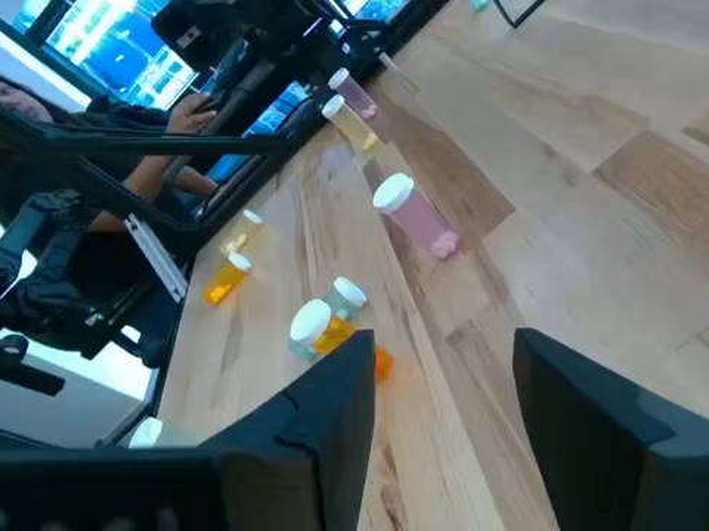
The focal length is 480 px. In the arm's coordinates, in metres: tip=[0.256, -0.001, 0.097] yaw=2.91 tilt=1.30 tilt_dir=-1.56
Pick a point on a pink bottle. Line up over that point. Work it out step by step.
Pink bottle: at (399, 199)
Spot straight below the gripper: (643, 503)
Gap right in the image ≈ -0.060 m
Gap up in the image ≈ 0.170 m
Image right, in the arm's axes = (cos(yaw), sin(yaw)) = (cos(2.91), sin(2.91)) = (-0.973, 0.230)
Image up, in the arm's axes = (-sin(yaw), cos(yaw)) = (-0.230, -0.973)
Move = gap right · image right + gap up · image up = -0.060 · (-0.973, 0.230) + 0.170 · (-0.230, -0.973) = (0.019, -0.179) m
New position = tip + move = (0.256, -0.001) + (0.019, -0.179) = (0.275, -0.180) m
Distance to move = √(0.019² + (-0.179)²) = 0.180 m
Lined up already (within 0.02 m)? 0.180 ≥ 0.02, so no
